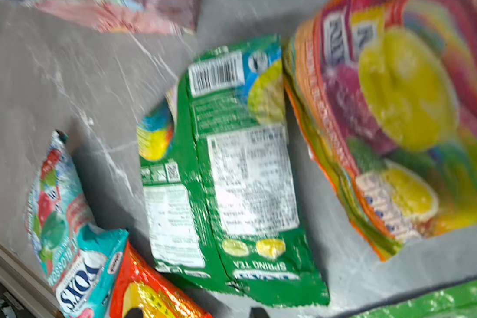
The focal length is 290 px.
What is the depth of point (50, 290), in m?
0.37
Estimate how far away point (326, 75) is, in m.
0.15
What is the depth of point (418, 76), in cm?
12.6
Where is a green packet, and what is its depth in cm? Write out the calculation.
Position in the image: (226, 232)
Edge pixels: (199, 57), (244, 294)
Apparent span = sqrt((244 - 199)^2 + (294 - 57)^2) = 241 px
Real span: about 15.2 cm
Distance from the camera = focal length * real span / apparent span = 290 * 15.2 / 241 = 18.3 cm
